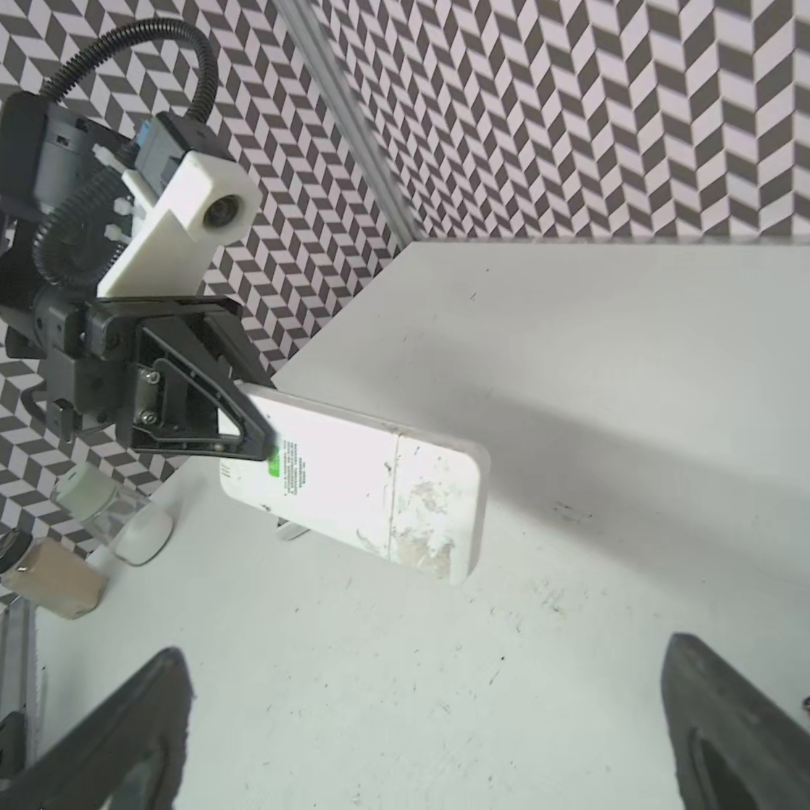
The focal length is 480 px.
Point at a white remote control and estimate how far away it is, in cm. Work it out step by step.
Position in the image: (364, 487)
Endpoints: (339, 541), (376, 418)
Apparent size = √((376 − 339)² + (541 − 418)²) = 128 px
Real size ≈ 5.8 cm
Depth = focal length × real size / apparent size = 480 × 5.8 / 128 = 21.8 cm
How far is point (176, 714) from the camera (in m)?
0.09
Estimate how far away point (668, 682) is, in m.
0.09
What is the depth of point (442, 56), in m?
0.56
